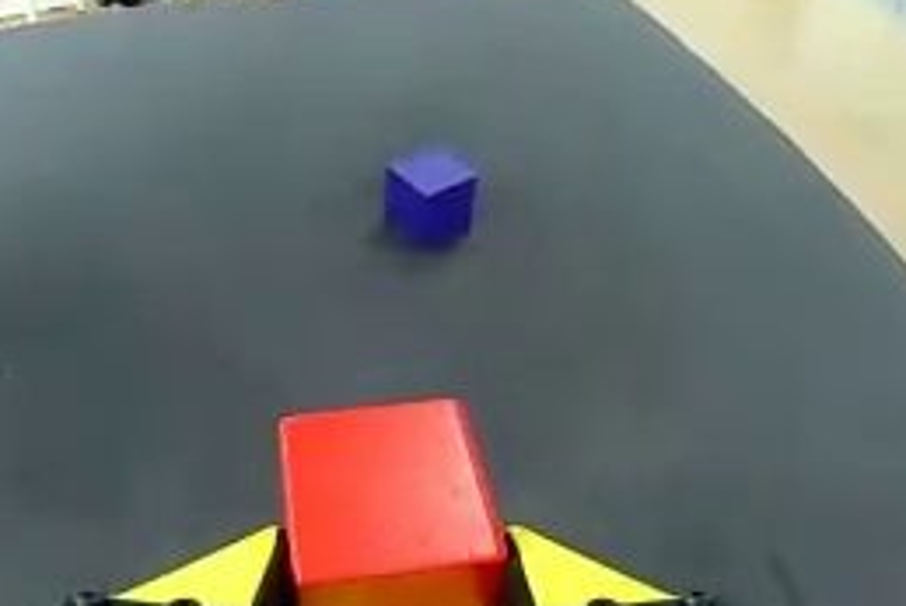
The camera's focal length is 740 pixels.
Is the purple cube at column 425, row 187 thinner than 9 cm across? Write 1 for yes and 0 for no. 1
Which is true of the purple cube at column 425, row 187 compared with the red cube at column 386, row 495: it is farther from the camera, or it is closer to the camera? farther
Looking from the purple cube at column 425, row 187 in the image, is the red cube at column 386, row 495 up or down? down
